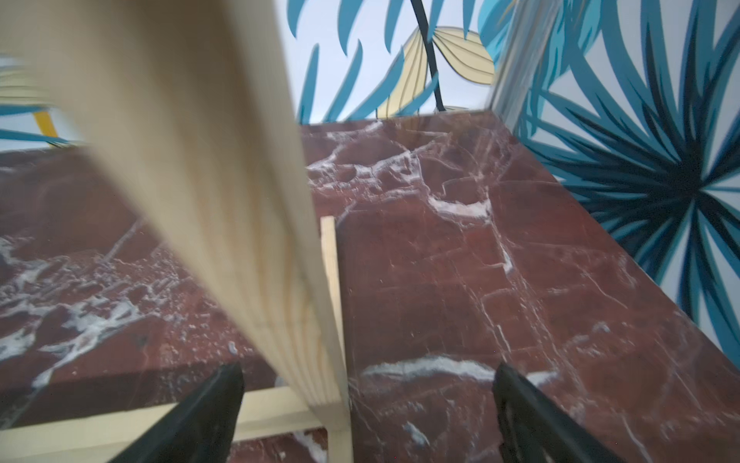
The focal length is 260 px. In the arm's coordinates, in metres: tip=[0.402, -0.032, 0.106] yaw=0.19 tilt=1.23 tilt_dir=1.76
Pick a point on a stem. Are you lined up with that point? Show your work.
Stem: pixel (425, 27)
Spot straight below the gripper: (364, 423)
Offset right in the picture ≈ 0.084 m
Offset up in the picture ≈ 0.409 m
Picture right, in the arm's axes = (cos(yaw), sin(yaw)) = (cos(0.19), sin(0.19)) = (0.982, 0.189)
Picture up, in the arm's axes = (-sin(yaw), cos(yaw)) = (-0.189, 0.982)
Move = offset right × picture right + offset up × picture up = 0.084 × (0.982, 0.189) + 0.409 × (-0.189, 0.982) = (0.005, 0.418) m
Target = tip + move = (0.402, -0.032) + (0.005, 0.418) = (0.407, 0.386) m
Length of the move = √(0.005² + 0.418²) = 0.418 m
Lined up (within 0.02 m)? 0.418 ≥ 0.02, so no
